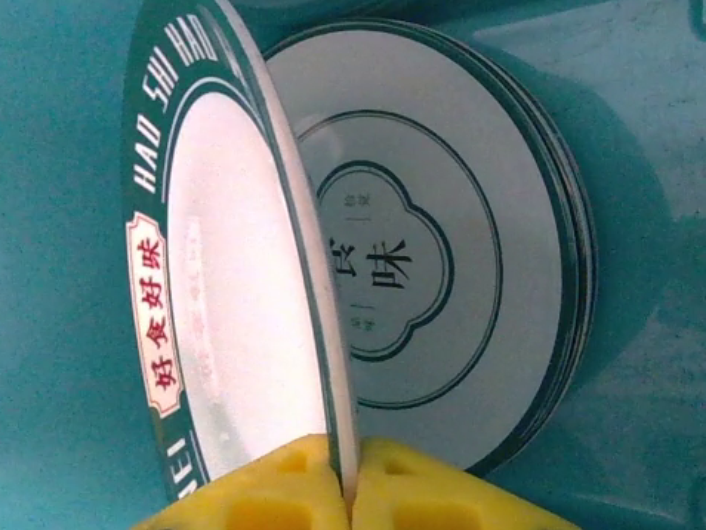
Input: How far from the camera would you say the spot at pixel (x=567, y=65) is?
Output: about 0.194 m
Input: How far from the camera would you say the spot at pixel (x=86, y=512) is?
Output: about 0.243 m
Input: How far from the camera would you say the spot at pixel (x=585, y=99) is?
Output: about 0.192 m
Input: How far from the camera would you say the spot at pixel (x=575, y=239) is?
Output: about 0.169 m
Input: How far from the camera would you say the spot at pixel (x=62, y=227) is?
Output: about 0.263 m
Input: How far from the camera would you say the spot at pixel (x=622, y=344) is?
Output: about 0.198 m
